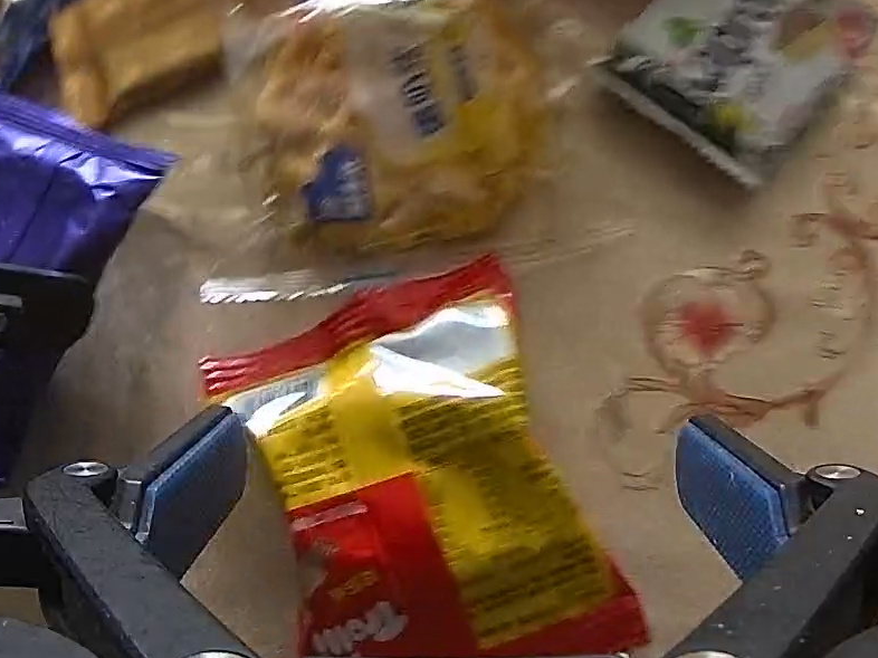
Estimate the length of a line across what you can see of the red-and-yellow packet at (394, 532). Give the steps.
Real size ~ 5.4 cm
Endpoints: (306, 567), (554, 470)
Apparent size = sqrt((554 - 306)**2 + (567 - 470)**2) = 266 px
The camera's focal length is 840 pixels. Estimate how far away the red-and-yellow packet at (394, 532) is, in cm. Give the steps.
Distance = focal length * real size / apparent size = 840 * 5.4 / 266 = 17.1 cm
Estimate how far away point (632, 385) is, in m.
0.195
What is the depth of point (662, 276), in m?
0.208
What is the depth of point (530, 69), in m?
0.209
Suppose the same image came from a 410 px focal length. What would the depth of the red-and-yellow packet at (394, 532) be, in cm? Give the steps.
Distance = focal length * real size / apparent size = 410 * 5.4 / 266 = 8.3 cm
